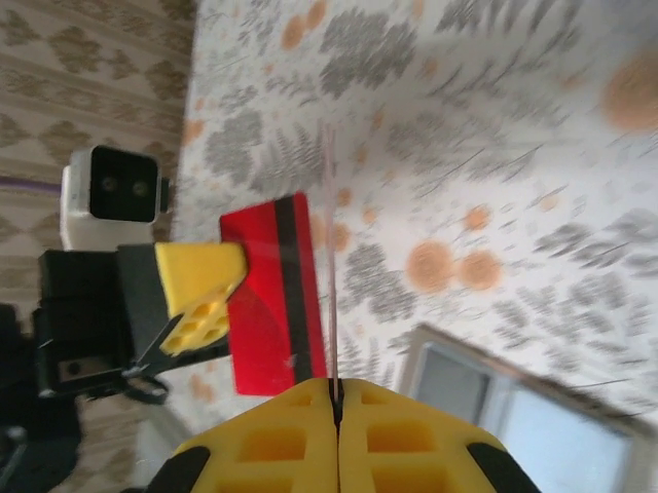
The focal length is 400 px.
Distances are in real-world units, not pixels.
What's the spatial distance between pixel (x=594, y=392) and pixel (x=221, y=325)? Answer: 217 millimetres
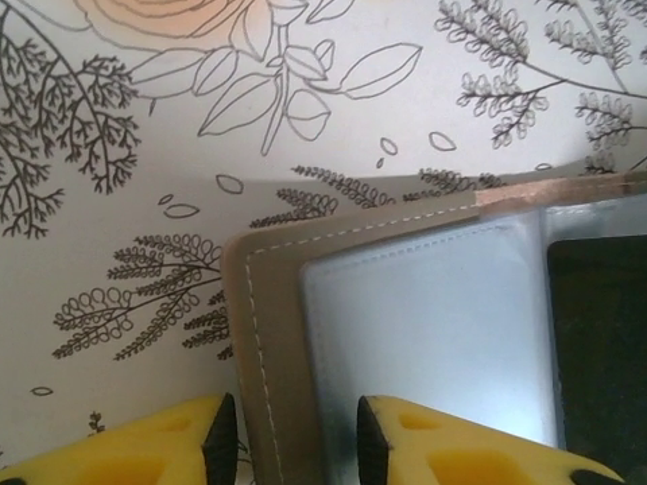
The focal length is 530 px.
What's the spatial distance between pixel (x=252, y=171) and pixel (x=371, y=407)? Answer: 47 millimetres
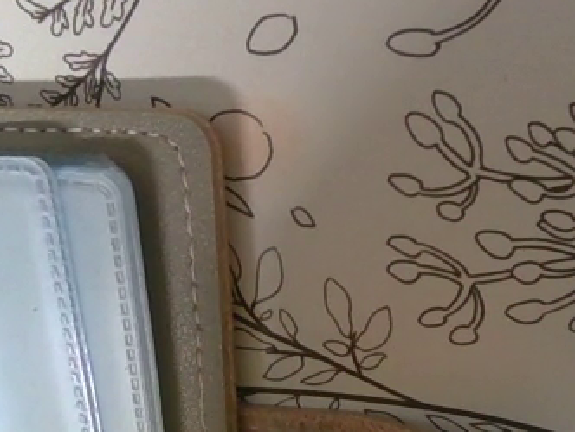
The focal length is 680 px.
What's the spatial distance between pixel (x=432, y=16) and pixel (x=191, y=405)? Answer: 57 millimetres
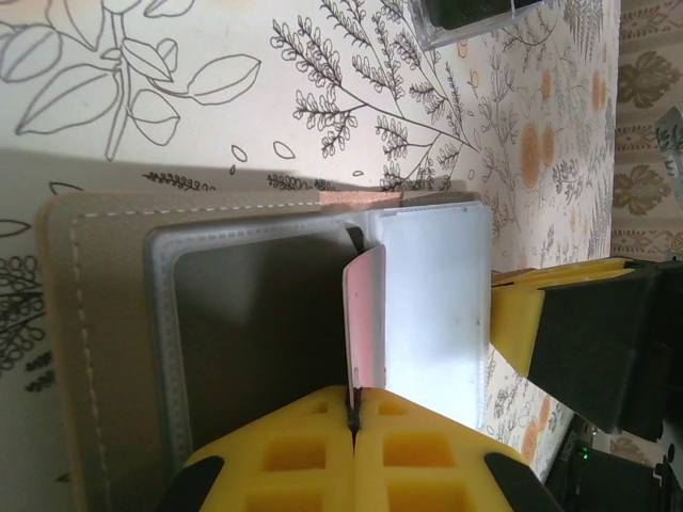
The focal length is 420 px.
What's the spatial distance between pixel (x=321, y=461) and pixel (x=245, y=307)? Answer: 35 millimetres
